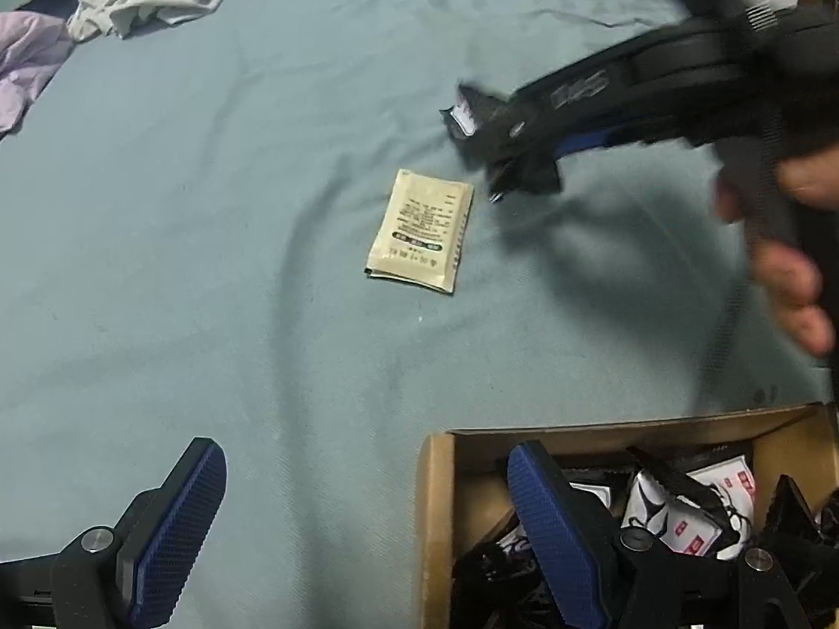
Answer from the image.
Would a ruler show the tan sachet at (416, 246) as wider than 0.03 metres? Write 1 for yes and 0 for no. 1
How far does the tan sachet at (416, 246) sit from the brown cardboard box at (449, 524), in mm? 162
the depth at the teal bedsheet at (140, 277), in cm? 27.0
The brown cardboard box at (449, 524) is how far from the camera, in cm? 11.6
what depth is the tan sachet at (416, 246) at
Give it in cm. 24.7
